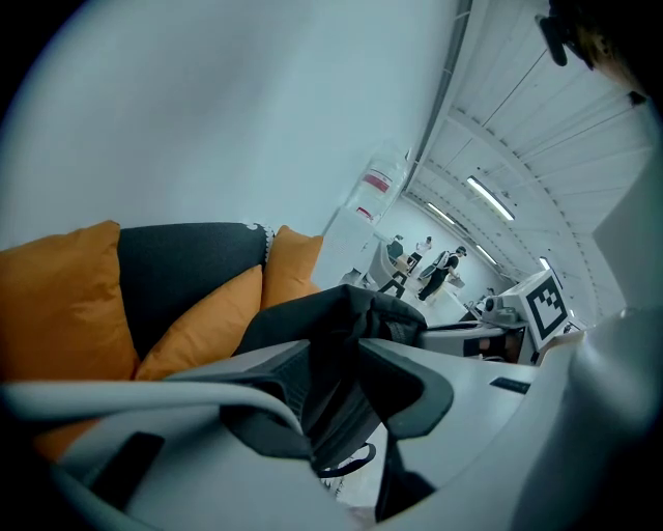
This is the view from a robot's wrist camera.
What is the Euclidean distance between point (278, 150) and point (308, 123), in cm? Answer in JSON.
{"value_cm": 14}

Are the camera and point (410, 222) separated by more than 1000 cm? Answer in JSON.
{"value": false}

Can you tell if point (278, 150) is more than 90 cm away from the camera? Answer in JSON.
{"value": false}

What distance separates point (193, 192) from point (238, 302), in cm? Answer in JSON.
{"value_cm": 28}

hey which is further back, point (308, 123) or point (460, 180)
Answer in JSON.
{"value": "point (460, 180)"}

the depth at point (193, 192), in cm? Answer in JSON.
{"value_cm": 25}

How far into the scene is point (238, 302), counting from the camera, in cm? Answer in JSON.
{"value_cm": 35}

